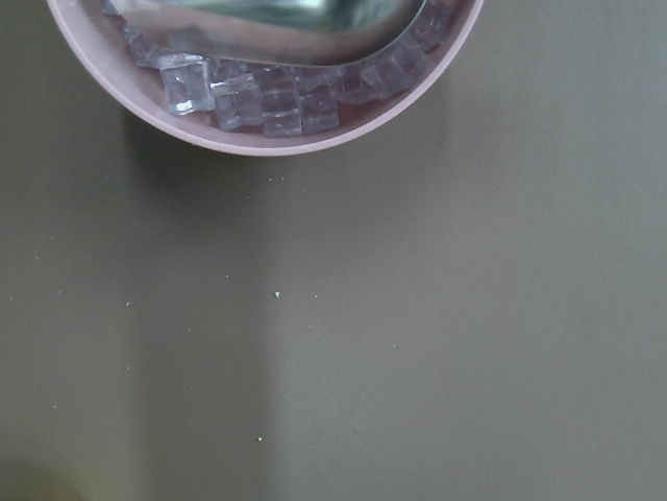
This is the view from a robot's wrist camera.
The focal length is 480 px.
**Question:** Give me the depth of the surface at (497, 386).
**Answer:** 12.7 inches

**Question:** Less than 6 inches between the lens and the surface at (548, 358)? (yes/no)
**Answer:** no

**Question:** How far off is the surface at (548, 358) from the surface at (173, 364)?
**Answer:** 9.8 inches

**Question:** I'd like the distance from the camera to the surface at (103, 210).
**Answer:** 12.4 inches

